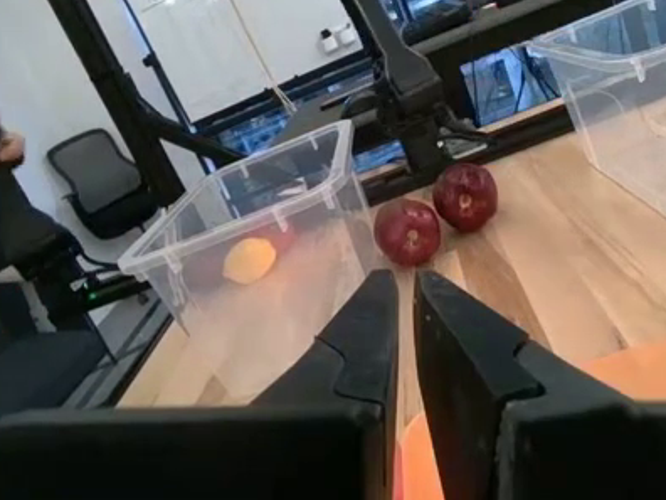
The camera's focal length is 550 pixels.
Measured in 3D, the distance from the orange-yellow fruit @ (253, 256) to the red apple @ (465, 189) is 245 millimeters.
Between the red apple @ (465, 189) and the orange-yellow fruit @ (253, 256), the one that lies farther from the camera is the red apple.
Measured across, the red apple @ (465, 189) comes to 66 millimeters.
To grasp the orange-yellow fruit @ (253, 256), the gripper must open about 36 millimeters.
